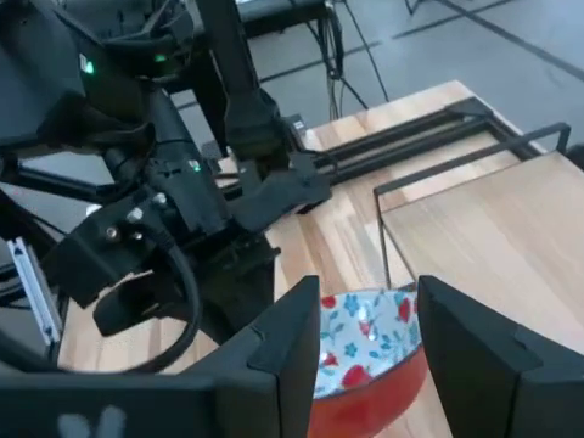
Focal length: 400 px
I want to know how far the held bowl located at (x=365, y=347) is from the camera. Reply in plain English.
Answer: The camera sees the held bowl located at (x=365, y=347) at a depth of 26.0cm.
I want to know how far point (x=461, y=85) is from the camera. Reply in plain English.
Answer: The camera sees point (x=461, y=85) at a depth of 74.6cm.
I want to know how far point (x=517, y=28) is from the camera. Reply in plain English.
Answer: The camera sees point (x=517, y=28) at a depth of 252.3cm.
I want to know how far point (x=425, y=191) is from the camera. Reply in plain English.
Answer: The camera sees point (x=425, y=191) at a depth of 59.1cm.
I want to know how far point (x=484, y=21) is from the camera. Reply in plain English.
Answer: The camera sees point (x=484, y=21) at a depth of 268.7cm.
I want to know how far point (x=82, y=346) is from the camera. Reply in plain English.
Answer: The camera sees point (x=82, y=346) at a depth of 55.7cm.
